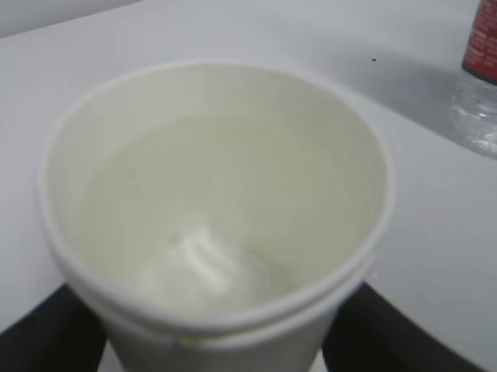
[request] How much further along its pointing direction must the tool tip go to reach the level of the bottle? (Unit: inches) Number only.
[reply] 3.8
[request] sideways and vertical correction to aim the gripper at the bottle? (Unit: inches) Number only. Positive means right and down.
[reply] 4.5, -1.3
